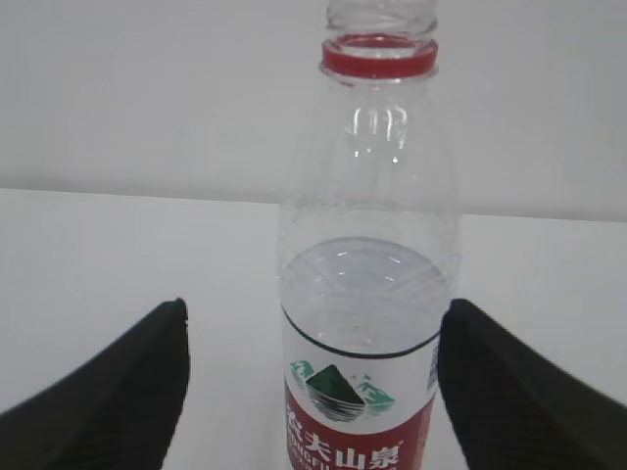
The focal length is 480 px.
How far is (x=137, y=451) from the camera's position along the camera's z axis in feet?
0.281

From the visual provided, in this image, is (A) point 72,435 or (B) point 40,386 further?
(B) point 40,386

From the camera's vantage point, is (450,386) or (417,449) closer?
(450,386)

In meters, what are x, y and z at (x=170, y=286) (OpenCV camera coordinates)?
(-0.108, 0.051, 0.358)

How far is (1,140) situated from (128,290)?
0.780 feet

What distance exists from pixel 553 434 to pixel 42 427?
7.2cm

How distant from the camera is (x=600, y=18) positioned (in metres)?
0.352

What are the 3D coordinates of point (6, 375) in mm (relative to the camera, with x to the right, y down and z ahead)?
(-185, 95, 290)

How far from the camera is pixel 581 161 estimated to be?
1.355 ft

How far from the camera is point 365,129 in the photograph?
16.50 inches

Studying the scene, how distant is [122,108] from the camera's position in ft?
1.424

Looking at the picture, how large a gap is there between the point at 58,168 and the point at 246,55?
0.755 ft

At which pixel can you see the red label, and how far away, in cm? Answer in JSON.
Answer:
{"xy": [358, 446], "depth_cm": 17.4}

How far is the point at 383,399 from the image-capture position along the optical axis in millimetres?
160

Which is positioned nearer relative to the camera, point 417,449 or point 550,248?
point 417,449

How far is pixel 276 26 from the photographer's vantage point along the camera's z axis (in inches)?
14.98

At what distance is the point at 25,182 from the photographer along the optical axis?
1.617 feet

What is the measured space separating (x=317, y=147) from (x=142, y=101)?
0.160 meters
